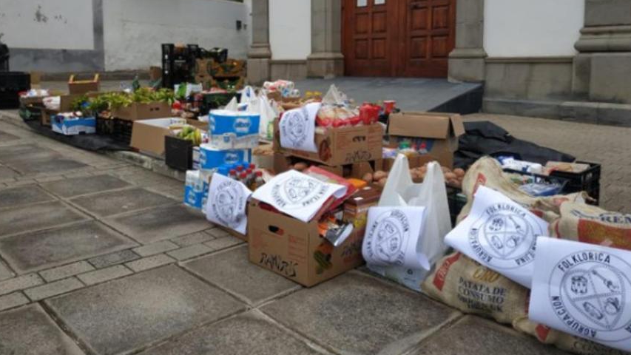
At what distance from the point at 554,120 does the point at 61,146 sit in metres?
7.47

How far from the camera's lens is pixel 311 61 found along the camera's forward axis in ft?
42.9

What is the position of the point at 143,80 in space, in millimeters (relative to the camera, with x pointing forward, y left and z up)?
(20794, 6221, 3512)

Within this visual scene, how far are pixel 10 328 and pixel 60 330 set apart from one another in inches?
9.8

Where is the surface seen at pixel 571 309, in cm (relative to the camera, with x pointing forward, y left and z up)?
(238, -106, -55)

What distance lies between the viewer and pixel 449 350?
256 cm

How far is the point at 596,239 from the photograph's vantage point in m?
2.39

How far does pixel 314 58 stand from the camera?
1301 centimetres

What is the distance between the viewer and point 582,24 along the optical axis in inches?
350

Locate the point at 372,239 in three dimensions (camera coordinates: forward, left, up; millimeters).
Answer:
(3334, -330, -357)

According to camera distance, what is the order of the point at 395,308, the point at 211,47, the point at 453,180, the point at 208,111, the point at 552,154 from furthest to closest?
the point at 211,47, the point at 208,111, the point at 552,154, the point at 453,180, the point at 395,308

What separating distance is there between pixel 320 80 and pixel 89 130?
573 cm

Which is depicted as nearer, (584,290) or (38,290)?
(584,290)

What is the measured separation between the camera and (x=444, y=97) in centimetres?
927

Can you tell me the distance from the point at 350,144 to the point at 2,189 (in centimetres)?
354

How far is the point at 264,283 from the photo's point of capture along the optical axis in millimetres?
3292

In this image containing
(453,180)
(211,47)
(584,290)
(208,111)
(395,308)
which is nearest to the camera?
(584,290)

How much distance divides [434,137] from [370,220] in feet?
5.46

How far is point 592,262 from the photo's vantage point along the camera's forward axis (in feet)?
7.70

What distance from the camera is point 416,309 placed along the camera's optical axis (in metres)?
2.97

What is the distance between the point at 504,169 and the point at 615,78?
18.8ft

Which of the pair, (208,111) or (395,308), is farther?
(208,111)

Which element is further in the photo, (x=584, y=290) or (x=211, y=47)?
(x=211, y=47)
